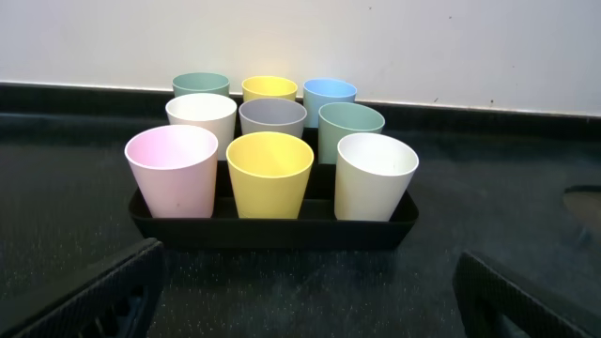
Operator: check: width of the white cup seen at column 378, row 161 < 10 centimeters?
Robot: Yes.
